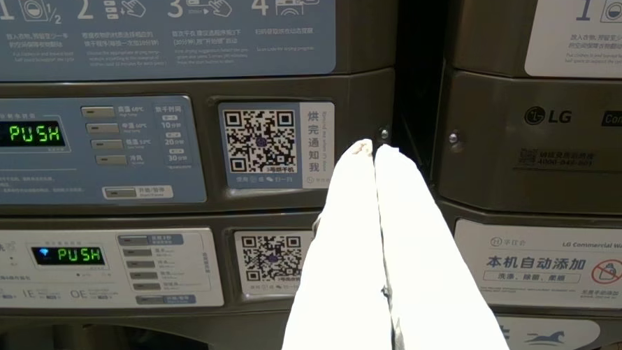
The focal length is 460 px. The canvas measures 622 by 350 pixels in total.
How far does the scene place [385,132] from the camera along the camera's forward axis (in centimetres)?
43.6

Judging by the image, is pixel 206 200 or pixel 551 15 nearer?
pixel 551 15

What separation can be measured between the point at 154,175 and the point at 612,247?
1.472 ft

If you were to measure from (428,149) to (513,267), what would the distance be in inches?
6.01

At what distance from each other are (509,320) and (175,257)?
371 mm

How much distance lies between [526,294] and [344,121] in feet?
0.907

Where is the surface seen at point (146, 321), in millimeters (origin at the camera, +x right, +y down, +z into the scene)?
(-187, 167, 521)

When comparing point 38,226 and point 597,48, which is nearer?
point 597,48

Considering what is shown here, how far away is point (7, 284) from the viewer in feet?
1.659

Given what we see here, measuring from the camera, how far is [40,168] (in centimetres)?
42.7

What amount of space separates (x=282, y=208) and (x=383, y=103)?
14.0 cm

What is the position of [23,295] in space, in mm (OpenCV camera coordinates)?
(-316, 133, 511)

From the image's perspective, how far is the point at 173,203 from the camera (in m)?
0.442

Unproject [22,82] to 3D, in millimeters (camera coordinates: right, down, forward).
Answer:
(-238, -76, 390)

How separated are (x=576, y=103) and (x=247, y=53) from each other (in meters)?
0.276

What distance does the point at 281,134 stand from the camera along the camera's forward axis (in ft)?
1.355

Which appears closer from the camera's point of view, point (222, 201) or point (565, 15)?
point (565, 15)

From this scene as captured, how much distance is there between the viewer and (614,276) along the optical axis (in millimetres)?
453

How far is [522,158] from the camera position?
1.329 ft

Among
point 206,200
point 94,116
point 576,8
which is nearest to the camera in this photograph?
point 576,8

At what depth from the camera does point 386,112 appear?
42.7 cm

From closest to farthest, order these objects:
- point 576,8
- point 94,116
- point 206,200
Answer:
point 576,8, point 94,116, point 206,200

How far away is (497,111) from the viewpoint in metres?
0.392
